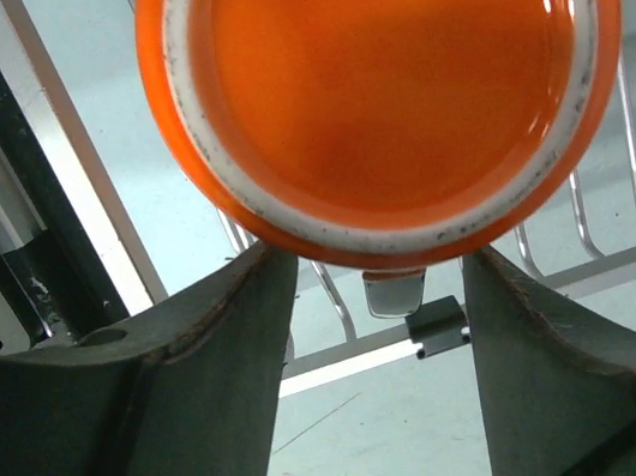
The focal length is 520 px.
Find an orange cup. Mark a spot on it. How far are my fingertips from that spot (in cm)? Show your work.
Where the fingertips would meet: pixel (375, 251), depth ≈ 14.9 cm
Orange cup: pixel (379, 82), depth ≈ 8.7 cm
Forward = object depth − fingertip depth = 8.7 − 14.9 = -6.2 cm
Right of the fingertips ≈ 0.1 cm
Down from the fingertips ≈ -3.6 cm
Distance = √(forward² + right² + down²) = √((-6.2)² + 0.1² + (-3.6)²) = 7.2 cm
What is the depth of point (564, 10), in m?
0.081
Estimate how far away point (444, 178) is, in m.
0.090
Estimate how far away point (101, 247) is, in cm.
11.9
